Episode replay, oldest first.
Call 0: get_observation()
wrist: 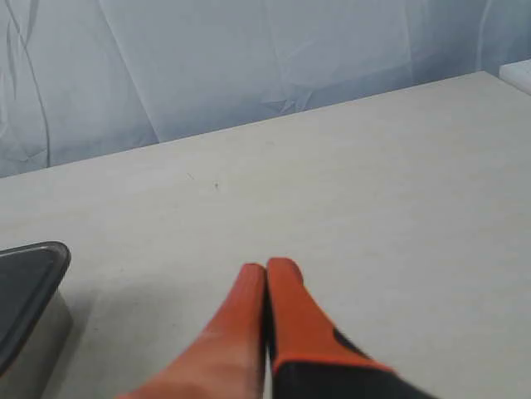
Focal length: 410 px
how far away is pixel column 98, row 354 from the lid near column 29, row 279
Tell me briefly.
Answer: Roughly 3.2 in in a straight line.
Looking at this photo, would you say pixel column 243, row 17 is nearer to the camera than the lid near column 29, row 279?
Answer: no
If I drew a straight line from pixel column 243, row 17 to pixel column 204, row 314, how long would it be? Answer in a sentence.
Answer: That's roughly 17.7 in.
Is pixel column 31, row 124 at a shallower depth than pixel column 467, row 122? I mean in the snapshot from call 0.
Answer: no
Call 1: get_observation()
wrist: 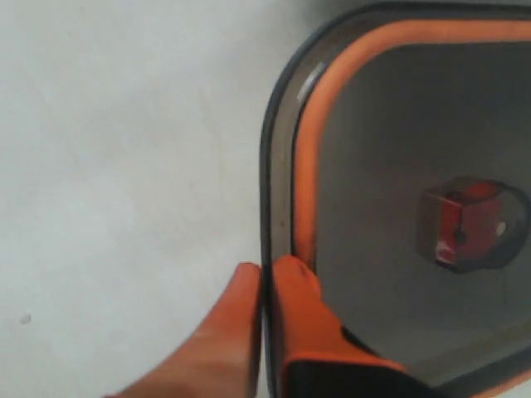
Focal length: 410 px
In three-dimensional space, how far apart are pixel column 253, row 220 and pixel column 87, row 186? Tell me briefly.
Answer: Just about 2.8 in.
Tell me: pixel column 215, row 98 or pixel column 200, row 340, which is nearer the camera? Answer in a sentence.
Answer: Pixel column 200, row 340 is the nearer one.
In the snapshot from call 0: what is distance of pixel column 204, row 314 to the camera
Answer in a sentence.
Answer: It's roughly 13.8 in from the lens.
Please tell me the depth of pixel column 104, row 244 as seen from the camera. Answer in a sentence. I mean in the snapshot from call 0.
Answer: That's 18.5 in.
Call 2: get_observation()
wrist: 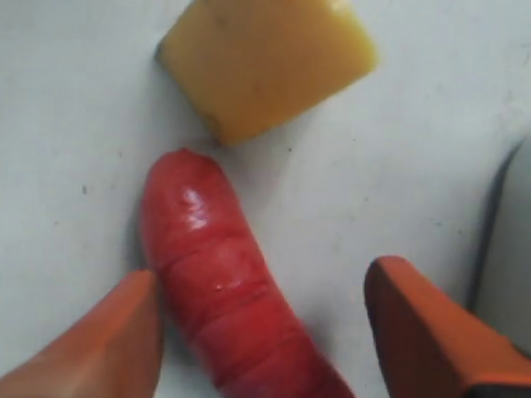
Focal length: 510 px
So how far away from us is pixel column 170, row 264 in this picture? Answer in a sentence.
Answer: I'd estimate 4.6 in.
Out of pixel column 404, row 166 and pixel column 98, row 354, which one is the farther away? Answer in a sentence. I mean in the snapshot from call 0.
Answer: Pixel column 404, row 166 is the farther one.
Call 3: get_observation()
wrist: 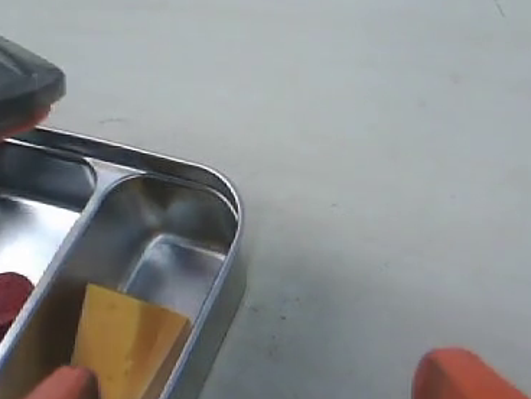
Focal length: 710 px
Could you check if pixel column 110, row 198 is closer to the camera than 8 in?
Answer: no
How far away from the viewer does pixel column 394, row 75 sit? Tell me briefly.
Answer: Looks like 17.2 in.
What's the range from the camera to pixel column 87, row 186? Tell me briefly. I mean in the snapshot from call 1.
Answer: Approximately 6.6 in.
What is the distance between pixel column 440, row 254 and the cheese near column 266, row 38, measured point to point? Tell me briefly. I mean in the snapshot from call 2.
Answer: Straight line: 3.8 in.
